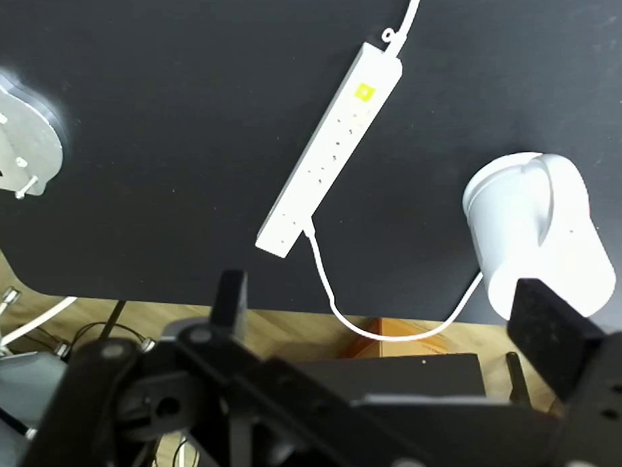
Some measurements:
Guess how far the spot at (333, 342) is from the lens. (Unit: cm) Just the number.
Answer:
213.8
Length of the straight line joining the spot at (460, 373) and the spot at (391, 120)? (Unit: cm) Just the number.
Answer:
71.4
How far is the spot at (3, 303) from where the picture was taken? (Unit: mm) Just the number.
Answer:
2159
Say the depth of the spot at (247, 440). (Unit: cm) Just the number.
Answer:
9.7
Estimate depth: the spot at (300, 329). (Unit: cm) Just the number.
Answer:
210.4
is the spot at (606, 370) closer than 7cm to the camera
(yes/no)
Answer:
No.
